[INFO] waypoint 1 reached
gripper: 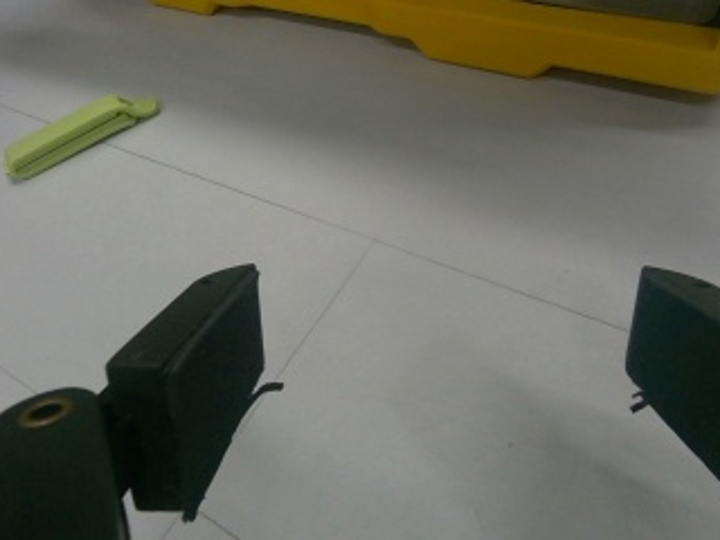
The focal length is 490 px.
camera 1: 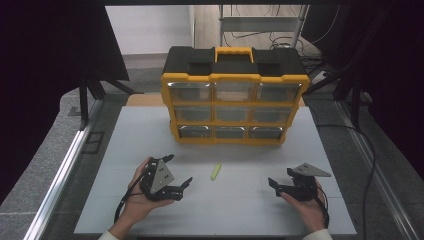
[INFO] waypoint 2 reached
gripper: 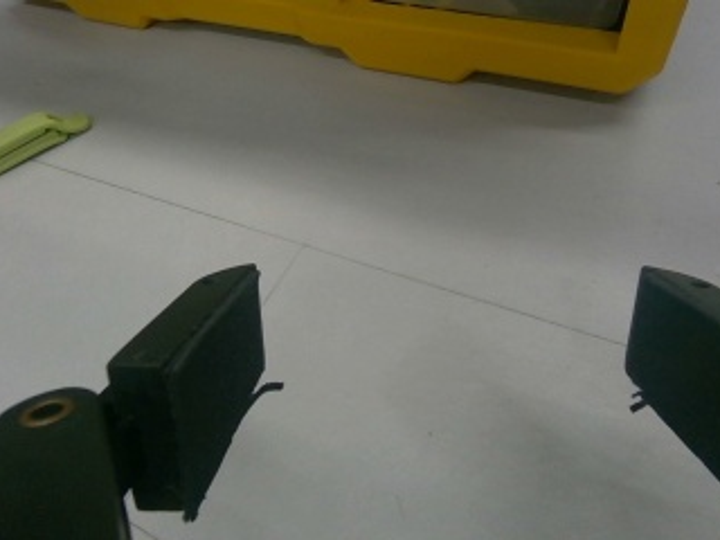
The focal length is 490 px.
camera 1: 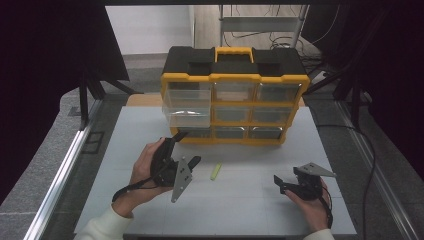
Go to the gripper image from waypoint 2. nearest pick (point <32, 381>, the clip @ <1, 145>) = point <32, 381>
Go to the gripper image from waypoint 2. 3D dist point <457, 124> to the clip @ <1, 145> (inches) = 8
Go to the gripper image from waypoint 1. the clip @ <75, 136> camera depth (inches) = 9
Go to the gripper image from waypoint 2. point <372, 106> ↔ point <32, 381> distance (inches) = 6
